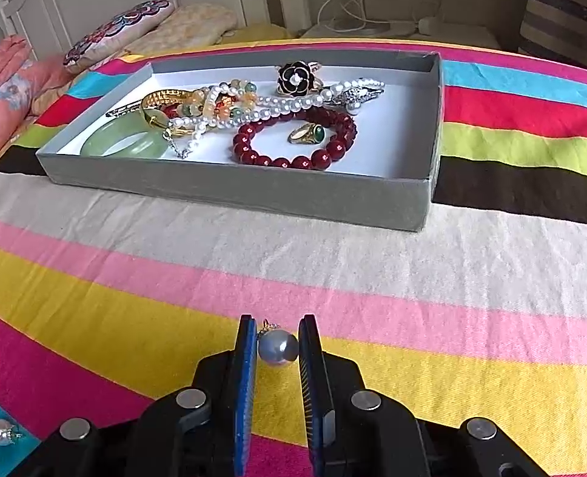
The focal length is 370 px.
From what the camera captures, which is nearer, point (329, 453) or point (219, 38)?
point (329, 453)

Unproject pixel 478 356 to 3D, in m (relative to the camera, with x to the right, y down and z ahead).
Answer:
(0.072, 0.046, 0.128)

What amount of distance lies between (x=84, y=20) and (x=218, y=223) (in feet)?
4.972

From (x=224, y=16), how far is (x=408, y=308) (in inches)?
43.46

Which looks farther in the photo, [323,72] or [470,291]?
[323,72]

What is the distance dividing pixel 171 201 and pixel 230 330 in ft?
0.337

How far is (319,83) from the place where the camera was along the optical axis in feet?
0.944

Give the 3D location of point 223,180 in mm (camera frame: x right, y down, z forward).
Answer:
(-36, -30, 191)

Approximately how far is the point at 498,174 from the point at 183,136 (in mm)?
209

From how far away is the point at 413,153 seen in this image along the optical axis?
0.696ft

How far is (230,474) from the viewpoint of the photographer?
63 millimetres

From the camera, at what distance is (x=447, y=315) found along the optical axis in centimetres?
14.3

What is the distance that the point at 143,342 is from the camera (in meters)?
0.155

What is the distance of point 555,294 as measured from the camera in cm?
13.7

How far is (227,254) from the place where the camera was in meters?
0.184

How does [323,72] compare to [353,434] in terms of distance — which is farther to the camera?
[323,72]

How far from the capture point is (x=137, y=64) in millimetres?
464

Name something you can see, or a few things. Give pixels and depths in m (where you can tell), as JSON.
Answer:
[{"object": "striped bedspread", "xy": [546, 261], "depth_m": 0.150}, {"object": "red bead bracelet", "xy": [298, 140]}, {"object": "grey tray", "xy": [273, 194], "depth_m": 0.187}]
